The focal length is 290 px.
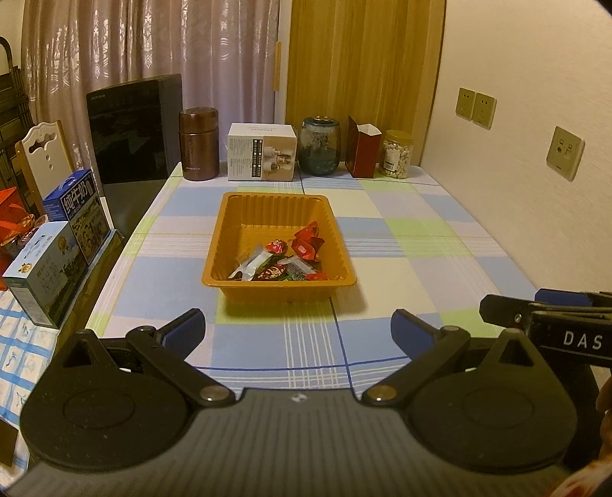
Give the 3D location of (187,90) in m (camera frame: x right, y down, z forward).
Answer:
(-0.662, -0.908, 1.448)

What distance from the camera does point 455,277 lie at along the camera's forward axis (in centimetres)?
49.5

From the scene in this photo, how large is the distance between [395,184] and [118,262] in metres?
0.765

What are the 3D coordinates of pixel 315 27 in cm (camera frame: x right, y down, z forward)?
(5.3, -63.4, 66.8)

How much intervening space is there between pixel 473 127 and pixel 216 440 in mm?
888

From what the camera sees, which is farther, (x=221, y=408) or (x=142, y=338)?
(x=142, y=338)

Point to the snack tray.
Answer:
[278, 281]

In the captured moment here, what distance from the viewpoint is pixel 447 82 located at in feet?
2.411

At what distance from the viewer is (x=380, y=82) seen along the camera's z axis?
0.787 metres

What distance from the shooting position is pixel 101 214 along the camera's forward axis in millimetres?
914

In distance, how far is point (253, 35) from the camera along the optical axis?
1.299 meters

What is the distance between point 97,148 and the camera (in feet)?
2.798

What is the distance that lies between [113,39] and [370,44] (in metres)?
1.530

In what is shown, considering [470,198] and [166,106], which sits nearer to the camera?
[470,198]

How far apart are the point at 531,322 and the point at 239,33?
1720mm

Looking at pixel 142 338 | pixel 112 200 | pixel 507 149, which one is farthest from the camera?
pixel 112 200

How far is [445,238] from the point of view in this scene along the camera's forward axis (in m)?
0.605

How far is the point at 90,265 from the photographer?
0.817 metres
